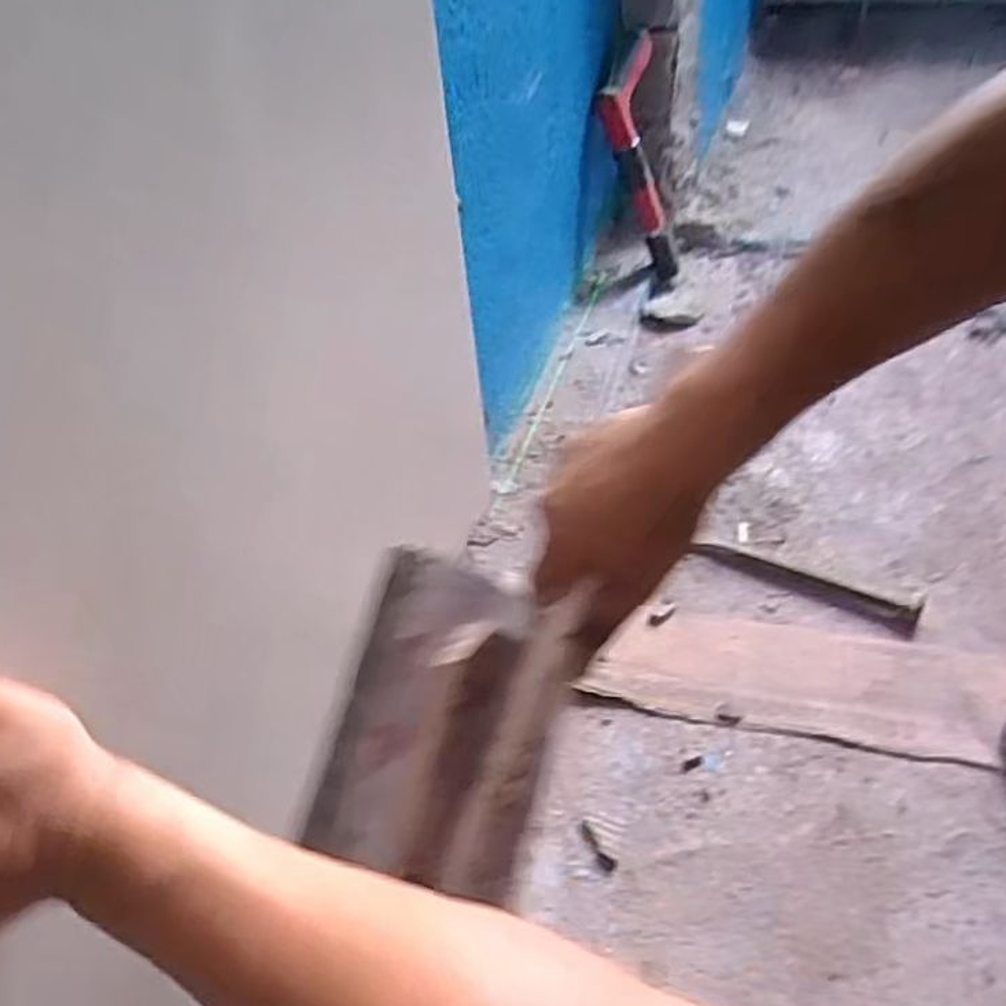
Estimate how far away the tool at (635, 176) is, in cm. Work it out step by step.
Edge pixels: (628, 38), (658, 296)
Real size across the view: about 34.2 cm
Size in the image = sqrt((658 - 628)^2 + (296 - 38)^2) = 260 px
Focal length: about 870 px
Depth = focal length * real size / size in the image = 870 * 34.2 / 260 = 114.4 cm
